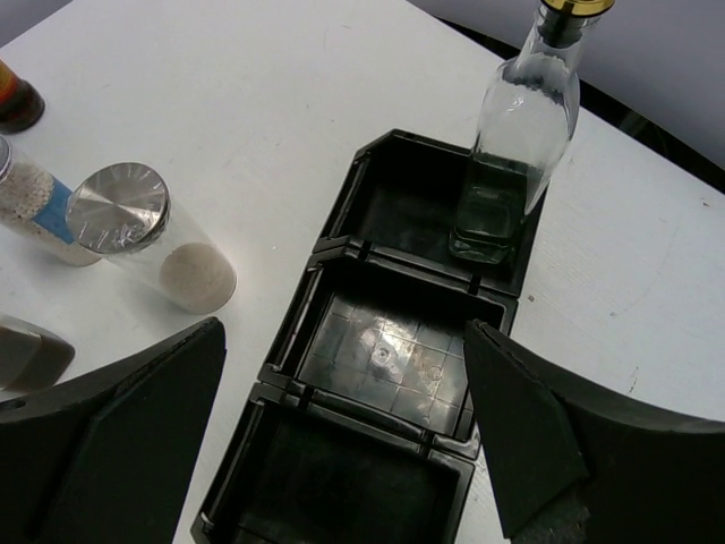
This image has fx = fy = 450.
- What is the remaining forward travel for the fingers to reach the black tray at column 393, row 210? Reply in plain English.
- Ignoring sideways offset, the black tray at column 393, row 210 is ahead of the fingertips along the tool axis by 260 mm.
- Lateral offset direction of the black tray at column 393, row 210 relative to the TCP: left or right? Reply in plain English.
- Aligning the TCP with the black tray at column 393, row 210 requires a shift to the right.
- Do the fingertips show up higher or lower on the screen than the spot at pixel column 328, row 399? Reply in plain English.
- The fingertips are higher in the frame.
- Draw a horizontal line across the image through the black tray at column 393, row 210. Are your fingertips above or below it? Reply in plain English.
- In the image, the fingertips are below the black tray at column 393, row 210.
